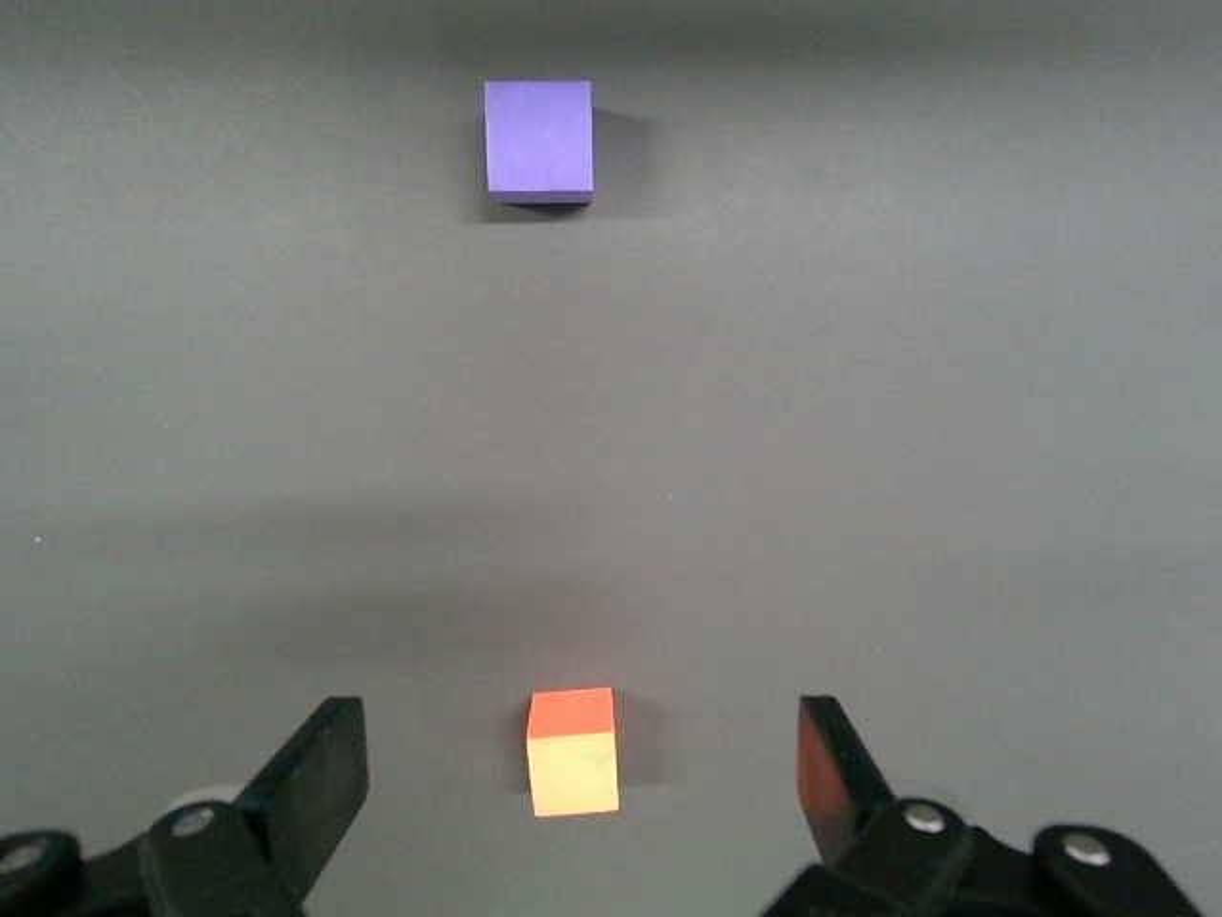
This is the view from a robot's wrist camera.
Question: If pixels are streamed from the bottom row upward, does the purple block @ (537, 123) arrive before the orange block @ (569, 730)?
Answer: no

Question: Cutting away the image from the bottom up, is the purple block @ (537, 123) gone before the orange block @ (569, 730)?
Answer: no

